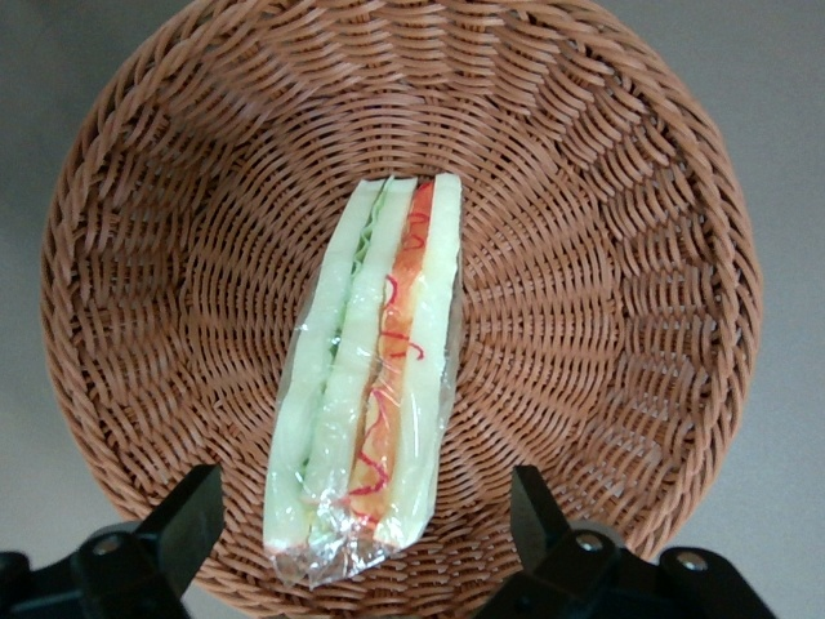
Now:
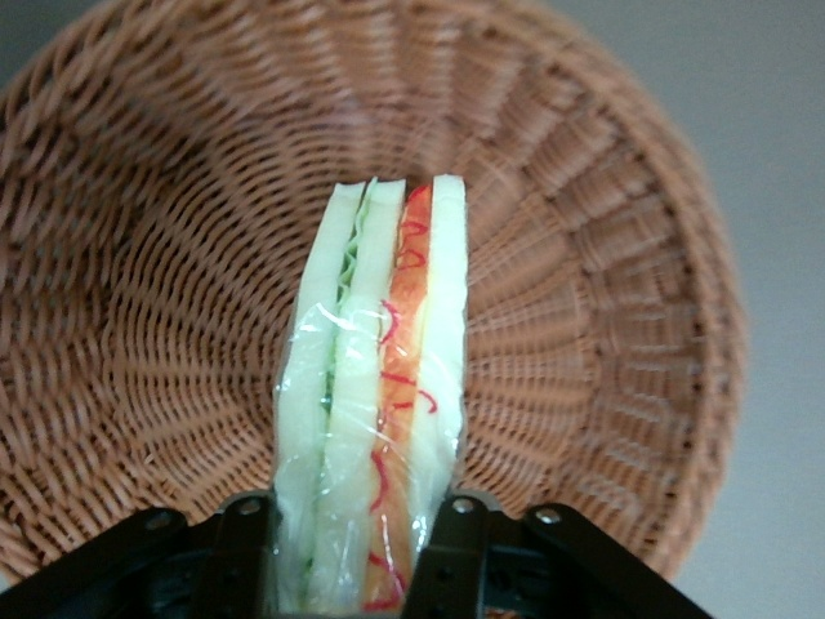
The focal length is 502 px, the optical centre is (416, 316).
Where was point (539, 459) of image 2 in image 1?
[568, 413]
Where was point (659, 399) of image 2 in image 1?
[679, 355]
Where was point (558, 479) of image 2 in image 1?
[586, 431]
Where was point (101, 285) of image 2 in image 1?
[180, 248]
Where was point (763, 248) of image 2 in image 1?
[784, 220]
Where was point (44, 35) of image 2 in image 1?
[134, 30]
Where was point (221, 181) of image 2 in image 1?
[285, 156]
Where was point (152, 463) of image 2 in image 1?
[221, 408]
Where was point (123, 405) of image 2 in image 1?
[196, 356]
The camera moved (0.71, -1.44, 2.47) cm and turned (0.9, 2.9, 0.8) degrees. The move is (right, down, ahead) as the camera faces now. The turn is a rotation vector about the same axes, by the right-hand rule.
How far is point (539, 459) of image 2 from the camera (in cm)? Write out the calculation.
Same point in image 1: (568, 413)
Lens distortion: small
With the camera's turn undone = (568, 413) rotated by (-0.9, -2.9, -0.8) degrees = (542, 418)
Shift in y = 418 - 459 = -41 px
Pixels from centre = 418 - 316 = 102 px
Depth = (focal length * move down - pixels from centre * move ahead) / shift = (502 * (-1.44) - 102 * 2.47) / (-41) = (-722.88 - 251.94) / (-41) = -974.82 / (-41) = 23.8 cm
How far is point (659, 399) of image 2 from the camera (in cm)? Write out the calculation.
Same point in image 1: (679, 355)
Lens distortion: small
With the camera's turn undone = (679, 355) rotated by (-0.9, -2.9, -0.8) degrees = (648, 358)
Shift in y = 358 - 399 = -41 px
Pixels from centre = 358 - 316 = 42 px
Depth = (focal length * move down - pixels from centre * move ahead) / shift = (502 * (-1.44) - 42 * 2.47) / (-41) = (-722.88 - 103.74) / (-41) = -826.62 / (-41) = 20.2 cm
